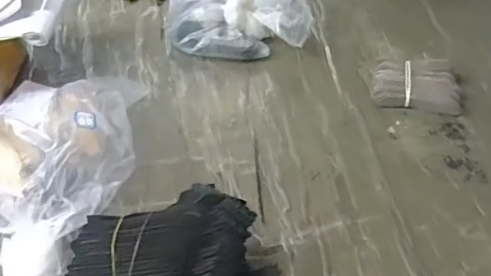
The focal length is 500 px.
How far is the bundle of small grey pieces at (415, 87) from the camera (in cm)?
56.1
